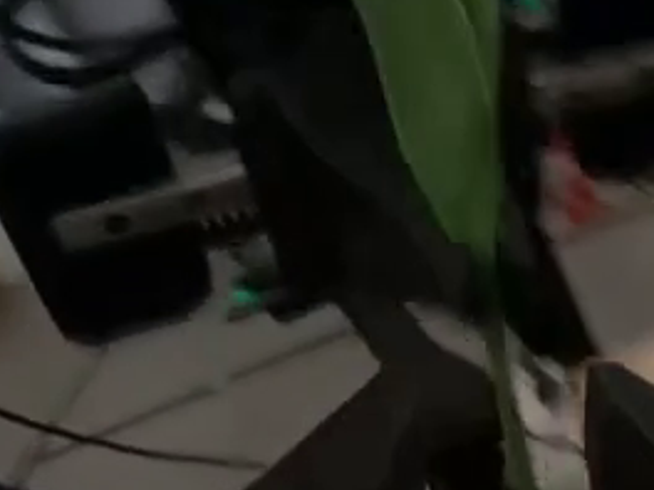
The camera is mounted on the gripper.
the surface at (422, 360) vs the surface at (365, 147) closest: The surface at (365, 147).
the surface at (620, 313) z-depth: 225.9 centimetres.
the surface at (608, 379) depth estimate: 9.4 centimetres.
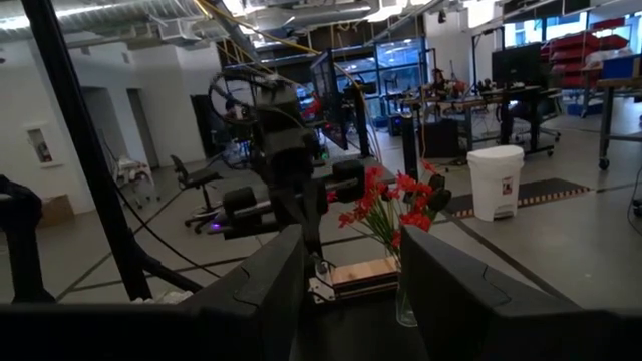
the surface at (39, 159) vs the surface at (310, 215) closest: The surface at (310, 215).
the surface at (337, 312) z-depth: 78.3 centimetres.
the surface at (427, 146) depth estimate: 532.7 centimetres.
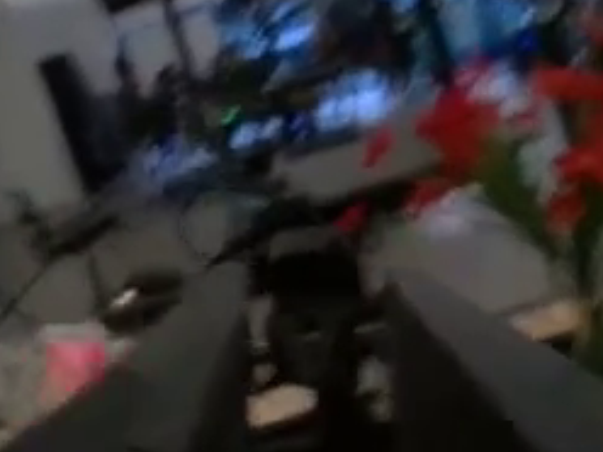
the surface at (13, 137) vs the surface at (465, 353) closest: The surface at (465, 353).
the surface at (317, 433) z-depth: 83.1 centimetres.
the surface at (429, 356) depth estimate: 8.7 centimetres.
